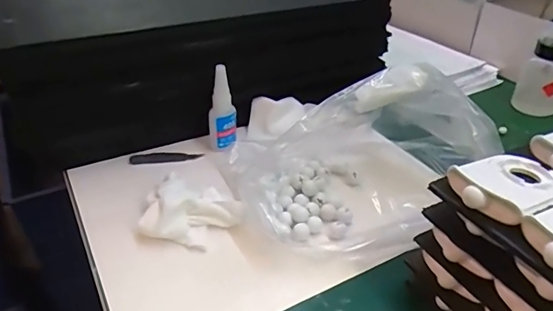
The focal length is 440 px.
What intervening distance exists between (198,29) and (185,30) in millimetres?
17

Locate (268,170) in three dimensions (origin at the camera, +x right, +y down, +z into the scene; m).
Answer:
(-0.009, 0.016, 0.465)

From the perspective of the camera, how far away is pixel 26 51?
41.1cm

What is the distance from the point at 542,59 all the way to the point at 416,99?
1.049 ft

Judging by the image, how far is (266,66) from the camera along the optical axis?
567 millimetres

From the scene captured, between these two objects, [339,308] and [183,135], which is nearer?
[339,308]

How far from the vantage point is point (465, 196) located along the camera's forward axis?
30.1cm

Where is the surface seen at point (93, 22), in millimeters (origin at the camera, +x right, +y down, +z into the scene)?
(-229, -166, 554)

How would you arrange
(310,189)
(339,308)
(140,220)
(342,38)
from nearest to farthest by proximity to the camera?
(339,308), (140,220), (310,189), (342,38)

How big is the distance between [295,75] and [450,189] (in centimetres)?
32.9

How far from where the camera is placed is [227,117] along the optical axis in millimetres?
529

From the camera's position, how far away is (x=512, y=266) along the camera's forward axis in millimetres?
296

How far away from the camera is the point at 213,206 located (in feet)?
1.405

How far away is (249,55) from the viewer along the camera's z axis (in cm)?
54.2

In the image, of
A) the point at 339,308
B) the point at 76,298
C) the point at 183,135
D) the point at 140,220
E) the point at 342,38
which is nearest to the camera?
the point at 339,308

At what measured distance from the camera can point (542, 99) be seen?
669 mm

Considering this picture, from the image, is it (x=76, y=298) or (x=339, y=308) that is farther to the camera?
(x=76, y=298)

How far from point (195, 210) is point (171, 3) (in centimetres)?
46.7

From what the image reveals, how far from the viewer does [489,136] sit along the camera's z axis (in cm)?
44.8

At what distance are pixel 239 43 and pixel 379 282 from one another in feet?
1.021

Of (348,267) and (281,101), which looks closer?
(348,267)

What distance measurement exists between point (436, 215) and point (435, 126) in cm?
23.7

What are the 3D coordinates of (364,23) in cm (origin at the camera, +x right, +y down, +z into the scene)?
(12.7, -18.9, 63.9)
